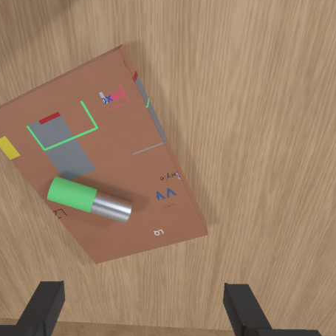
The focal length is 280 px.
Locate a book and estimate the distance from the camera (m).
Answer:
[102, 153], 0.228 m

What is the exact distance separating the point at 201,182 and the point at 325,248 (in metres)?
0.158

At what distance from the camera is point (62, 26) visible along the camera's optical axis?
191 mm

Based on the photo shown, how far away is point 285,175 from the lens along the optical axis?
10.31 inches

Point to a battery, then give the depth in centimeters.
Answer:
[89,199], 23.1 centimeters

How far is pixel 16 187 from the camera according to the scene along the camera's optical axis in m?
0.269

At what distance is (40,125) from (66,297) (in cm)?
26.2

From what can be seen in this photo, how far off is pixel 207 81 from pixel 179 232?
0.144m

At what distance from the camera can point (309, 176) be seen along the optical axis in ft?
0.861

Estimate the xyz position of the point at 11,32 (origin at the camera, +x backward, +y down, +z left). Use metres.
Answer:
(-0.192, -0.096, 0.112)

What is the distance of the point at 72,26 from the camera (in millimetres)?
192

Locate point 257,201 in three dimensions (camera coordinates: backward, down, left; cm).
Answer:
(-27.8, 3.1, -8.5)

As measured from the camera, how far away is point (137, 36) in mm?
196

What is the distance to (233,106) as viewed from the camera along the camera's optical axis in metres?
0.225

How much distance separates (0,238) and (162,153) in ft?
0.735

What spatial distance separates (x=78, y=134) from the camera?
0.218 metres
